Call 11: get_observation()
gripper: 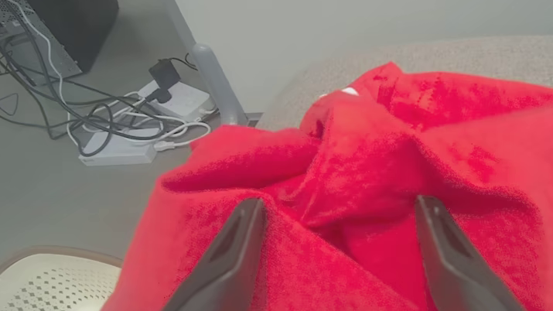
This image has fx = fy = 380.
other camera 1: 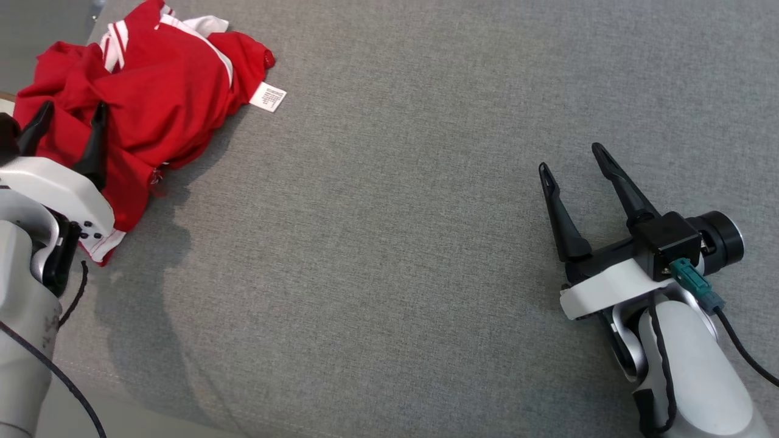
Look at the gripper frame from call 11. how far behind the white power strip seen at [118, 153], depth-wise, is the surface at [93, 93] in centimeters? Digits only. 29.0
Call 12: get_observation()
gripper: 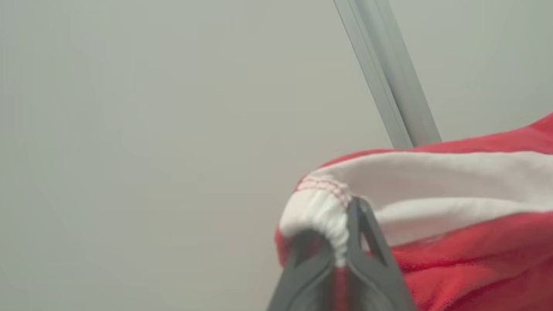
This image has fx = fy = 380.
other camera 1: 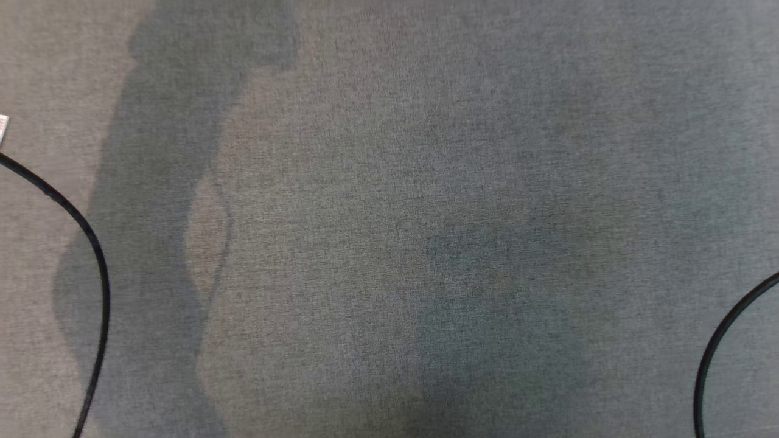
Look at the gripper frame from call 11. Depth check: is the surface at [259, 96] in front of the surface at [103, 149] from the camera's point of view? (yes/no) Yes
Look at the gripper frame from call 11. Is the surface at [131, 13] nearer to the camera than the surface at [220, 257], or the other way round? surface at [220, 257]
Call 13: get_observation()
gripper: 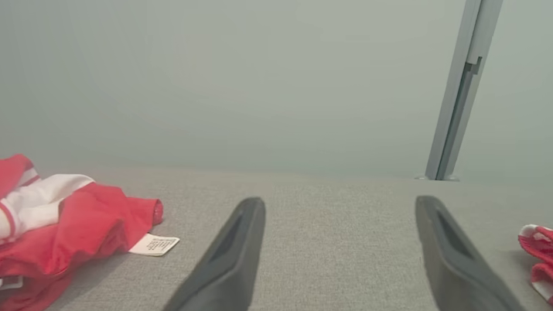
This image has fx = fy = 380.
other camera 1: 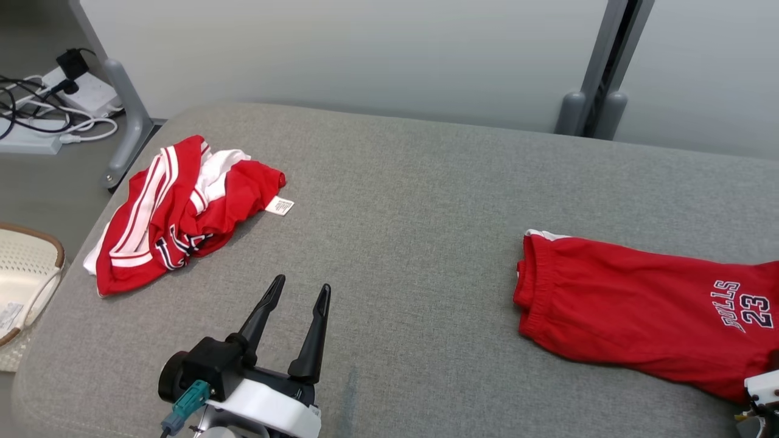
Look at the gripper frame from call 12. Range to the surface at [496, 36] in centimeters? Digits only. 48.1
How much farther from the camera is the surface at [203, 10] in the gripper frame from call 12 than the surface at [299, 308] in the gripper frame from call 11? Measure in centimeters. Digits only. 29.1
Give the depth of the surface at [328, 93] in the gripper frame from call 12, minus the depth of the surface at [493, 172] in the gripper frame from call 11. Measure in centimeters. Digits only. 31.4
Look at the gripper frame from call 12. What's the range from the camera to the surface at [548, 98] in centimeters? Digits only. 49.9
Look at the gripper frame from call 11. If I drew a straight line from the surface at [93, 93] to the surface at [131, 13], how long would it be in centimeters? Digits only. 54.2
